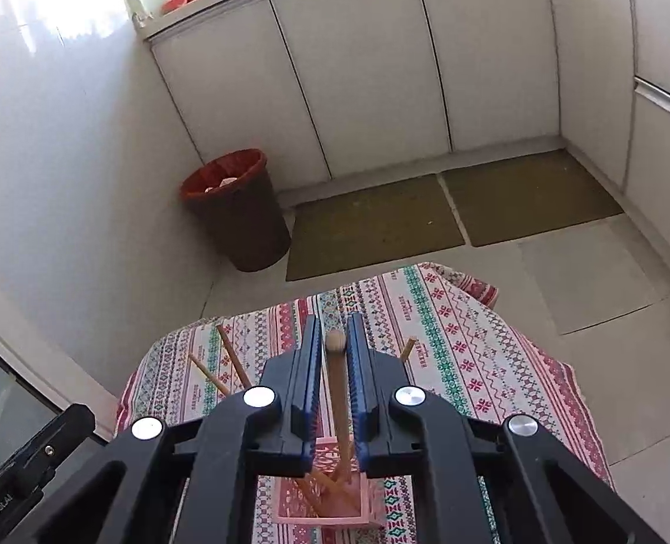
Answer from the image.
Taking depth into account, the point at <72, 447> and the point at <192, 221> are 97.1 centimetres apart.
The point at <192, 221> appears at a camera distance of 102.9 centimetres.
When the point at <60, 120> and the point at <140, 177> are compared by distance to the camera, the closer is the point at <60, 120>.
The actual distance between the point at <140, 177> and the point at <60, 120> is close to 28.7 centimetres.
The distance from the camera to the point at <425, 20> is 79.6 centimetres.
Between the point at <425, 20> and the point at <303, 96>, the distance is 42.3 centimetres.
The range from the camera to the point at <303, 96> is 97.1 centimetres.
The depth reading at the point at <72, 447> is 13.6 centimetres.
